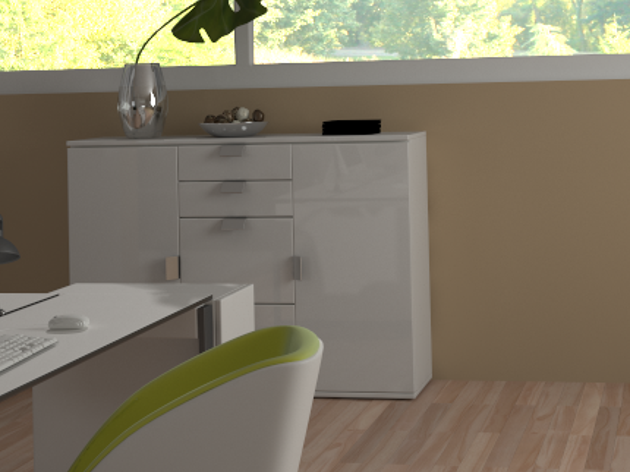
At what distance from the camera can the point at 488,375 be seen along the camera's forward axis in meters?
5.75

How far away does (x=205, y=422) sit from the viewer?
2543 millimetres

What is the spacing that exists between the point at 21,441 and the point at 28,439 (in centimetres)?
4

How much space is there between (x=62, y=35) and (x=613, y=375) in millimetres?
3003

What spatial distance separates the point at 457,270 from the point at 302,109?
3.28ft

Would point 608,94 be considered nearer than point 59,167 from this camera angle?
Yes

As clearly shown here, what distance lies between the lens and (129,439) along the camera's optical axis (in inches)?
99.9

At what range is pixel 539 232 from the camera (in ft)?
18.4

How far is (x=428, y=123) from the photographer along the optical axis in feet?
18.6

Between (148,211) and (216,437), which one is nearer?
(216,437)

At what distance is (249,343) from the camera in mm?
2867

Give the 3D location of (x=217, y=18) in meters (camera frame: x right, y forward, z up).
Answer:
(-0.43, 5.67, 0.95)

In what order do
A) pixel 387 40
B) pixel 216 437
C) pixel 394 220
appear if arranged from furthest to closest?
pixel 387 40 > pixel 394 220 > pixel 216 437

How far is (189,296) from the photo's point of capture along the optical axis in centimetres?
400

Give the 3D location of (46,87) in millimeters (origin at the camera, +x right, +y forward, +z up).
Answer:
(-1276, 6266, 714)

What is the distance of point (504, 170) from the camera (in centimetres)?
561

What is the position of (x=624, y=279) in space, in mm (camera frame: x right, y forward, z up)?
(1329, 5527, -190)

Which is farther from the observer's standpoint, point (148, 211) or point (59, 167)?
point (59, 167)

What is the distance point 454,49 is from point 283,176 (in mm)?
975

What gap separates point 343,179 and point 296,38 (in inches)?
33.4

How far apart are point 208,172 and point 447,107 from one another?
1071 millimetres

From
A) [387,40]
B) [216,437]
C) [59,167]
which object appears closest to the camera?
[216,437]

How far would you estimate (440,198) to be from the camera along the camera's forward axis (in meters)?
5.71
